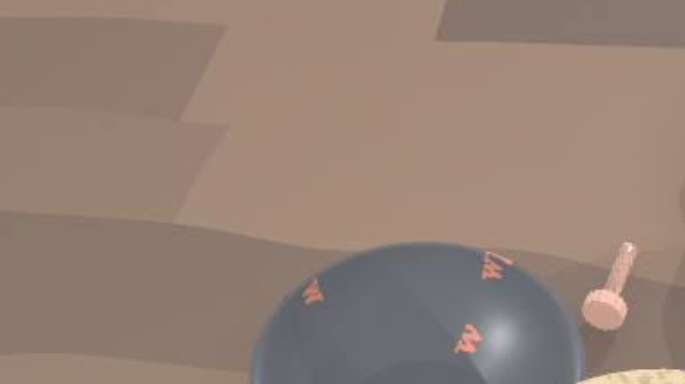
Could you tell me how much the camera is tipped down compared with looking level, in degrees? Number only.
42
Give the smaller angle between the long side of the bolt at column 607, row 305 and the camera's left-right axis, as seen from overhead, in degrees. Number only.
64
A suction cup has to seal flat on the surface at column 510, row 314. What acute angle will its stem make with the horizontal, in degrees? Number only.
32
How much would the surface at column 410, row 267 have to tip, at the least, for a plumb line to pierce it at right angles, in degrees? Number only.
73
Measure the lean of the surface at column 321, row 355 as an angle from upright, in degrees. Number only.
41
